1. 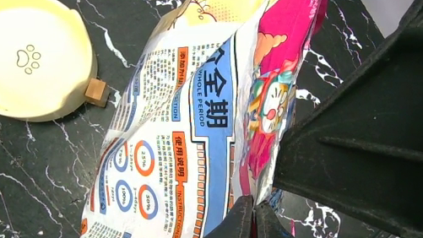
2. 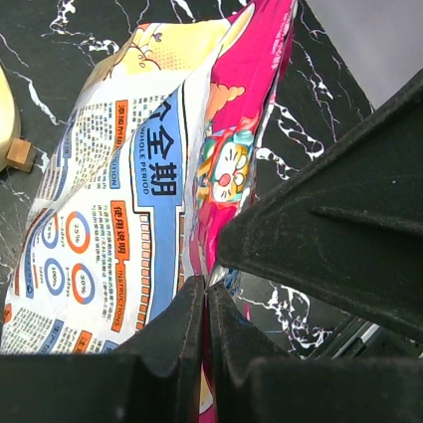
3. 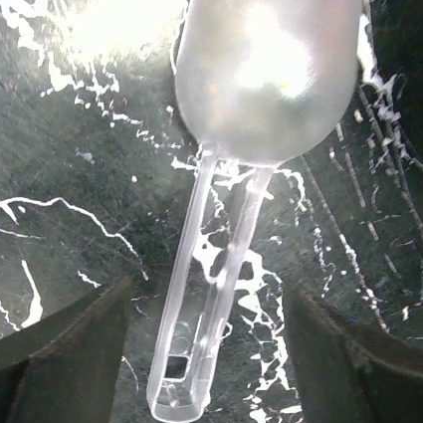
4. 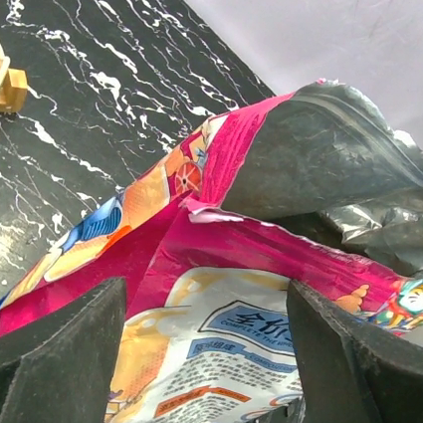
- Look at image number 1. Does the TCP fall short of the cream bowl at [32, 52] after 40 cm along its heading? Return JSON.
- {"estimate": false}
